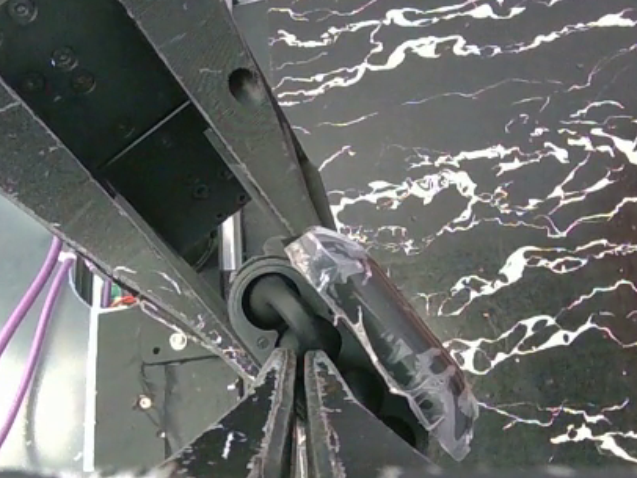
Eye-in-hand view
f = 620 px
[request] What's the camera's distance to point (x=240, y=412), in inches? Number only.
[reply] 3.9
[request] What's the camera's distance to point (x=352, y=47), in inches? Number only.
[reply] 22.6
[request] What's the camera's distance to point (x=598, y=406), in inches? Number only.
[reply] 16.3
[request] What's the camera's distance to point (x=399, y=249), in inches? Number only.
[reply] 19.2
[request] What's the camera's distance to point (x=628, y=300), in inches? Number only.
[reply] 17.3
[request] What's the camera's distance to point (x=438, y=215), in inches? Number only.
[reply] 19.4
